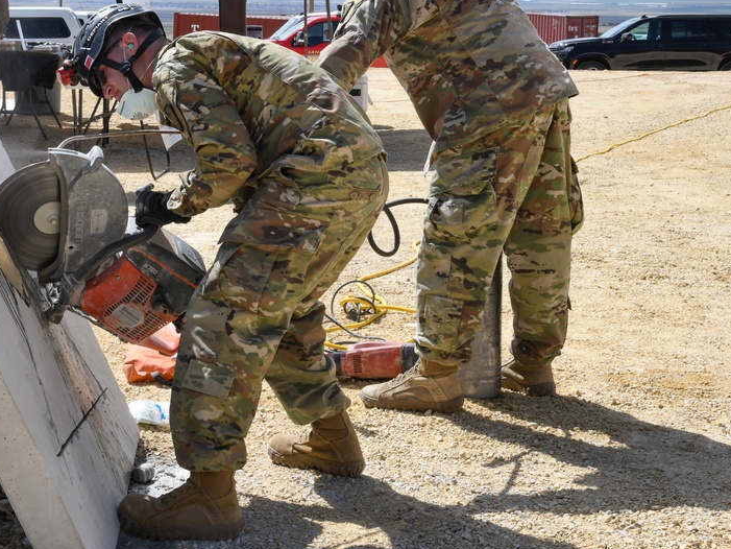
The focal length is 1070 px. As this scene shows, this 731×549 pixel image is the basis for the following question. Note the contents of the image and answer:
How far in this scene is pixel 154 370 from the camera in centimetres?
523

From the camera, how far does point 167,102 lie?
3.35m

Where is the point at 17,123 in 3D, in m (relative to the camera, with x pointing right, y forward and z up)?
(-4.93, 15.06, 2.13)

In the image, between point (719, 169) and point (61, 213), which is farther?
point (719, 169)

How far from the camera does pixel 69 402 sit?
348 cm

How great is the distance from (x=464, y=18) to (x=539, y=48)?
340 mm

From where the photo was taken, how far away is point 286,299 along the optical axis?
3.38 m

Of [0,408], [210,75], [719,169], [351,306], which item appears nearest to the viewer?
[0,408]

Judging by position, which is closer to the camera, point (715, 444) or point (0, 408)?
point (0, 408)

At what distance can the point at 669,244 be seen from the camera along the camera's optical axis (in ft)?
27.0

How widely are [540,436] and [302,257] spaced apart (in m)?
1.74

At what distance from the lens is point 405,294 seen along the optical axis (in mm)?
6800

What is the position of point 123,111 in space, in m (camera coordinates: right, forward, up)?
(-1.25, 5.51, 0.85)

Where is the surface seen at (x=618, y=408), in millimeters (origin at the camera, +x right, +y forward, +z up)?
(1177, 4994, -622)

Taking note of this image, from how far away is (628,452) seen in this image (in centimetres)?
445

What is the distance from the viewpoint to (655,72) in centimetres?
2080

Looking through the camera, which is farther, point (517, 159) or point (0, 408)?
point (517, 159)

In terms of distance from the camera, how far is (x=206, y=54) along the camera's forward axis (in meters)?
3.37

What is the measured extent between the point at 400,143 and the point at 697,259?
661 cm

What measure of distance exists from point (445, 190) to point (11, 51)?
10434mm

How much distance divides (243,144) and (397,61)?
1.40 m

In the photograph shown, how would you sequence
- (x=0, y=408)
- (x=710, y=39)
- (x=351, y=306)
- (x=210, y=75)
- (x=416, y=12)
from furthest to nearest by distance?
(x=710, y=39)
(x=351, y=306)
(x=416, y=12)
(x=210, y=75)
(x=0, y=408)

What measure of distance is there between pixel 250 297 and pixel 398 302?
11.1ft
